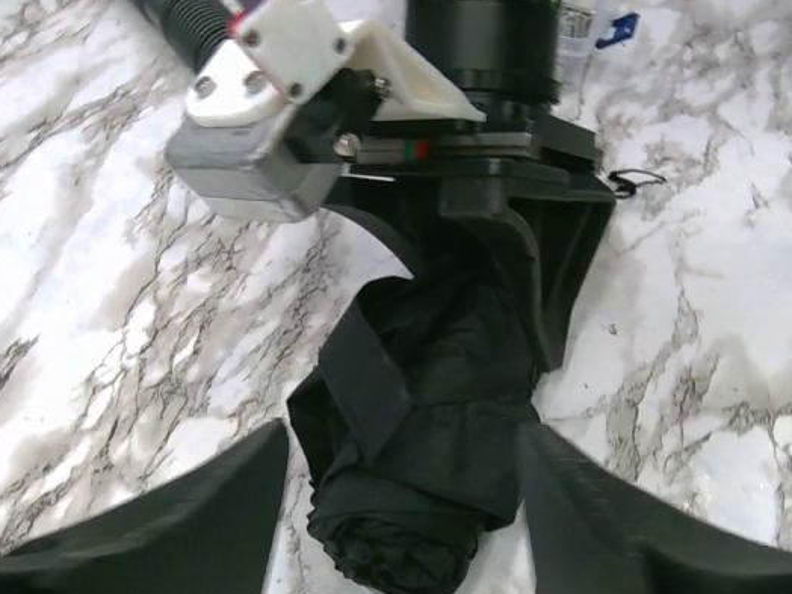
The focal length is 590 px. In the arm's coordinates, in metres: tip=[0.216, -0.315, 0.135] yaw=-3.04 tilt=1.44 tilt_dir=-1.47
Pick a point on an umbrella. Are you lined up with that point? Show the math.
Umbrella: pixel (416, 451)
Where the gripper would land if lowered vertically: (422, 518)
Gap right in the image: about -0.002 m
Gap up in the image: about 0.021 m
Image right, in the arm's axes = (cos(yaw), sin(yaw)) = (cos(-3.04), sin(-3.04)) = (-0.995, -0.101)
Image up, in the arm's axes = (-sin(yaw), cos(yaw)) = (0.101, -0.995)
Move = gap right * image right + gap up * image up = -0.002 * (-0.995, -0.101) + 0.021 * (0.101, -0.995) = (0.004, -0.021) m
Goal = tip + move = (0.216, -0.315) + (0.004, -0.021) = (0.220, -0.336) m
Length of the move = sqrt(0.004^2 + (-0.021)^2) = 0.021 m
Lined up (within 0.02 m)? 0.021 >= 0.02, so no
